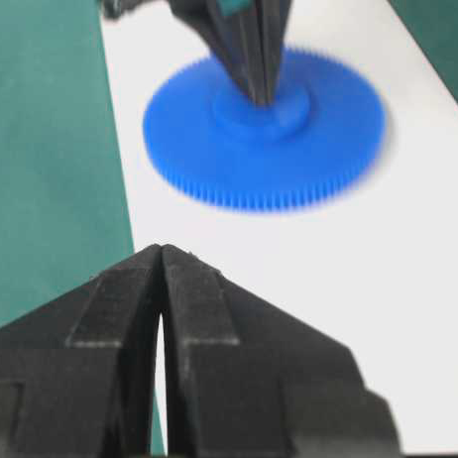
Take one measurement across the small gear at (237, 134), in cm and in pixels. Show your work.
True size ≈ 14.9 cm
Edge pixels: (146, 145), (383, 118)
Size in the image = sqrt((383 - 146)^2 + (145 - 118)^2) = 239 px
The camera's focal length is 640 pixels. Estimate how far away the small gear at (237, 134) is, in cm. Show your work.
Distance from the camera = focal length * true size / size in the image = 640 * 14.9 / 239 = 39.9 cm
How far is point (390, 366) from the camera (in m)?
0.314
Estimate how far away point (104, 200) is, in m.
0.424
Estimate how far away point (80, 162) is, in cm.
44.8
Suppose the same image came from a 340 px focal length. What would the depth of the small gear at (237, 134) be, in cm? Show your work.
Distance from the camera = focal length * true size / size in the image = 340 * 14.9 / 239 = 21.2 cm
